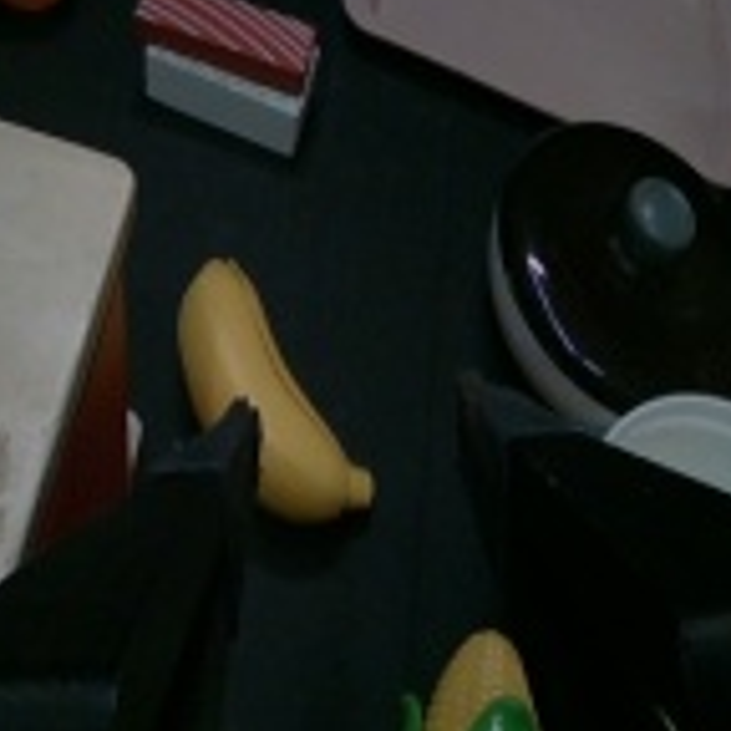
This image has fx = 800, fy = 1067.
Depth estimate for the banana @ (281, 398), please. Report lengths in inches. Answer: I'd say 11.6 in.
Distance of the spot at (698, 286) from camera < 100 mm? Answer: No.
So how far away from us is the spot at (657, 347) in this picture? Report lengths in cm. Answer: 32.0 cm.
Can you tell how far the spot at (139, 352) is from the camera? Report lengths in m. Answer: Somewhere near 0.322 m.
